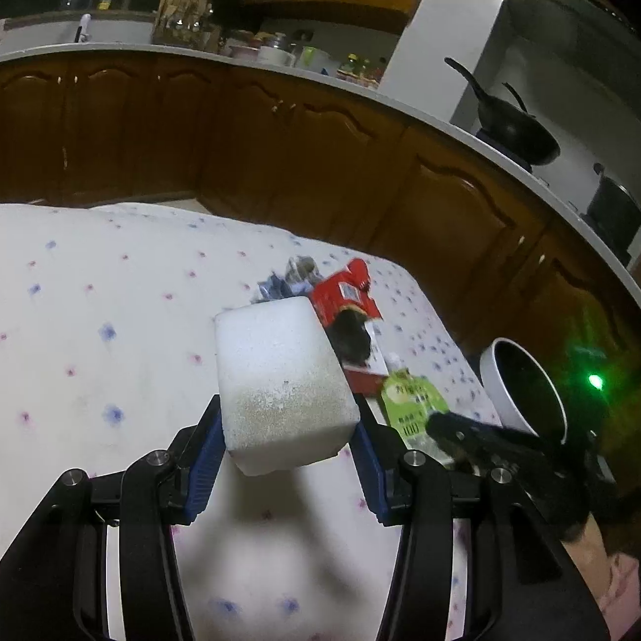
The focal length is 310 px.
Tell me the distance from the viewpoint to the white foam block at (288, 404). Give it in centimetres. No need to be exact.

Estimated at 10 cm.

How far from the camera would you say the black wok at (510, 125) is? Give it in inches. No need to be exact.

The depth is 22 in.

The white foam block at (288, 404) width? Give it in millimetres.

Something like 46 mm.

